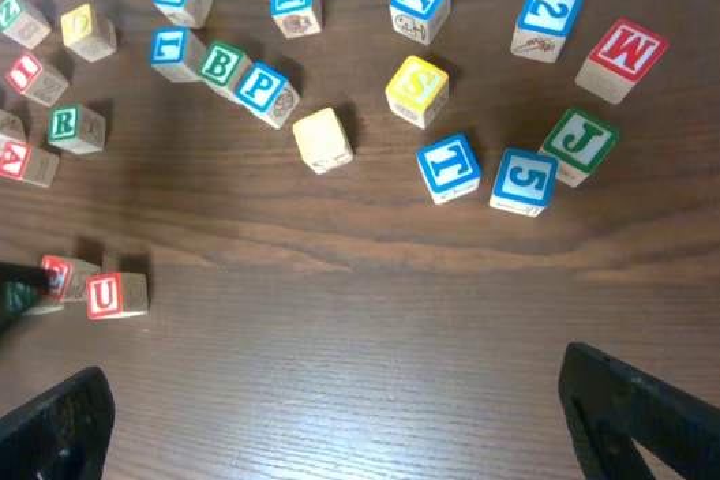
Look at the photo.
> Which side of the gripper, right or left, faces toward the blue-framed cube at (449, 164) in the camera image?
Right
> When the pale-yellow-topped cube at (318, 131) is spotted before the blue-framed cube at (449, 164) during a straight side-to-side glance across the photo, toward which side, right or left, is the glance moving?
Right
